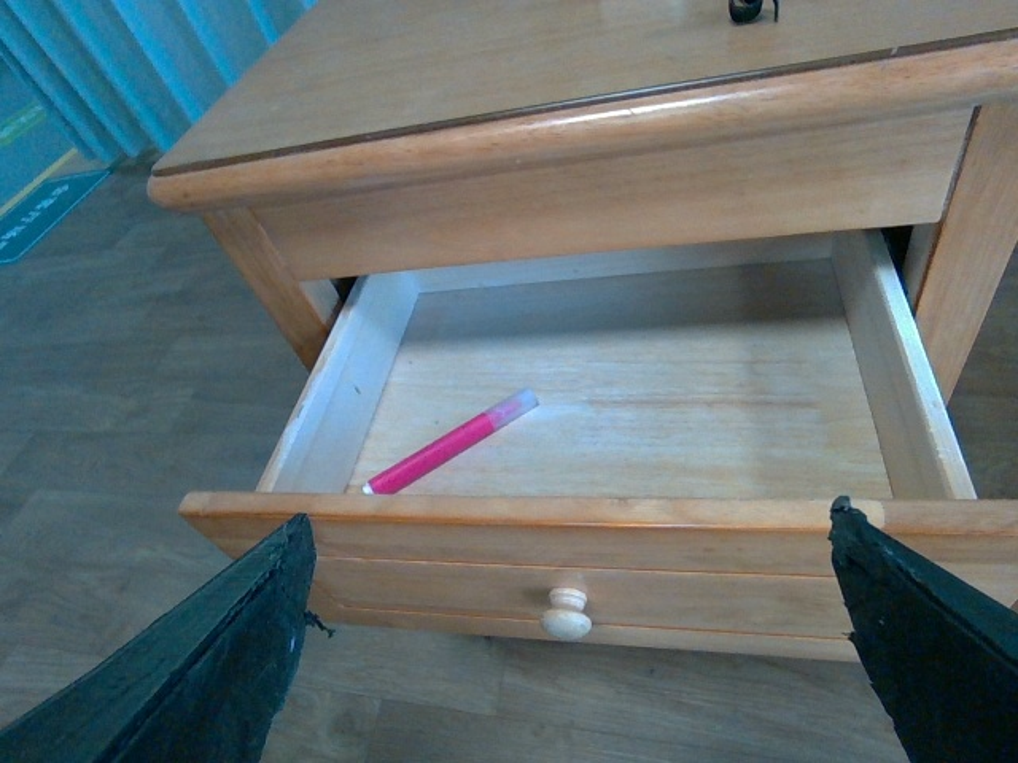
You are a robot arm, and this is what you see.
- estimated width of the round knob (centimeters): 2.0
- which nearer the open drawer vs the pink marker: open drawer
